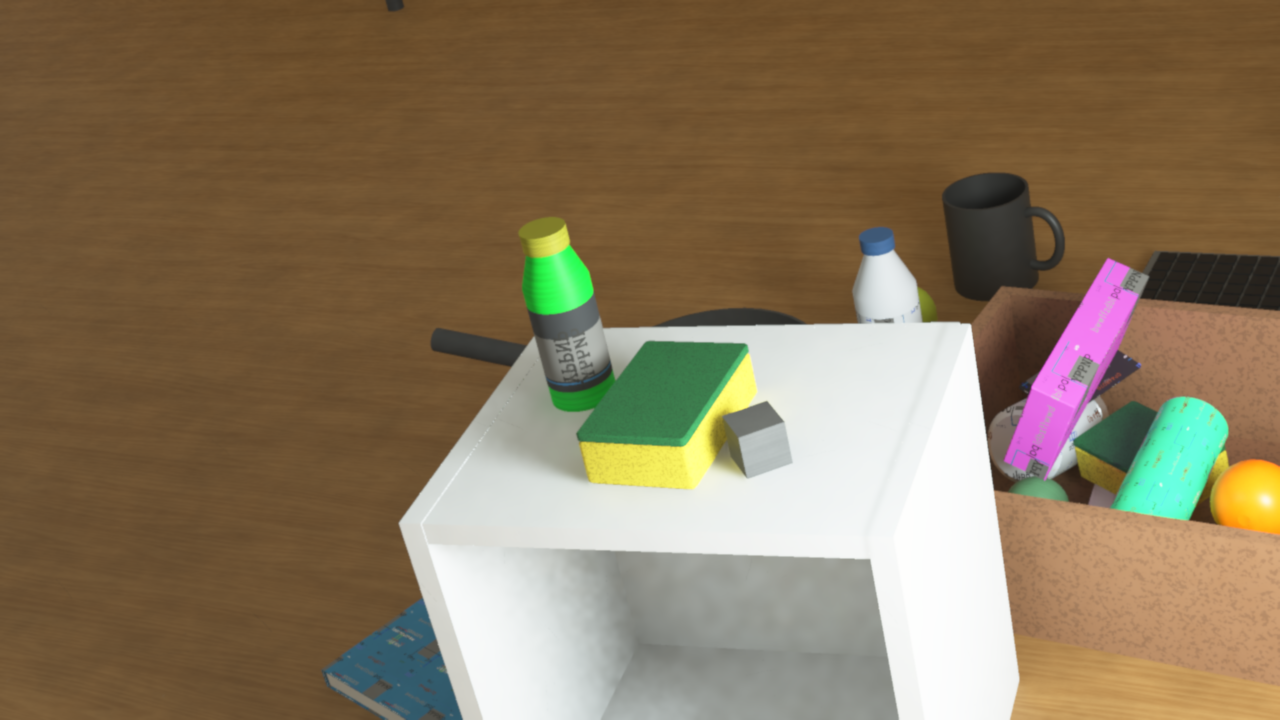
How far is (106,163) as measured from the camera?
2721 millimetres

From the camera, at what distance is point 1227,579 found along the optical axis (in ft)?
4.085

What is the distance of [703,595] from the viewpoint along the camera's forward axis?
1.385 m

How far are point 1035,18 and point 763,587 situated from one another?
4.357ft

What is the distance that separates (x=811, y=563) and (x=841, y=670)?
0.284ft

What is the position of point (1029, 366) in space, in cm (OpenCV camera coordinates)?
(33.8, 0.6, 160.2)

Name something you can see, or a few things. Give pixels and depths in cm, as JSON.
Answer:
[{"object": "box", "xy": [1075, 369], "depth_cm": 138.0}, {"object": "bottle", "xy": [564, 317], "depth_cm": 116.3}]

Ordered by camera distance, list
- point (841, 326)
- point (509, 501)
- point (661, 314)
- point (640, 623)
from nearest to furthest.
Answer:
point (509, 501), point (841, 326), point (640, 623), point (661, 314)

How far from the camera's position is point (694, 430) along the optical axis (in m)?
1.081

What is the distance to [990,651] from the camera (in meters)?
1.238

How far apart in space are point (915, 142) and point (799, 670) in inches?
38.41

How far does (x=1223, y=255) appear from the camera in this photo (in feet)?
5.793

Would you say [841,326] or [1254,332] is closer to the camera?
[841,326]

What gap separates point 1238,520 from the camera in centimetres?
130.6

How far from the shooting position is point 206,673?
1545mm

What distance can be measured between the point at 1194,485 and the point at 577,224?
1.002 meters

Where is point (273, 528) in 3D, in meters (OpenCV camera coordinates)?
(-0.342, 0.157, 1.725)

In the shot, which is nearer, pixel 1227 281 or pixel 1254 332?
pixel 1254 332
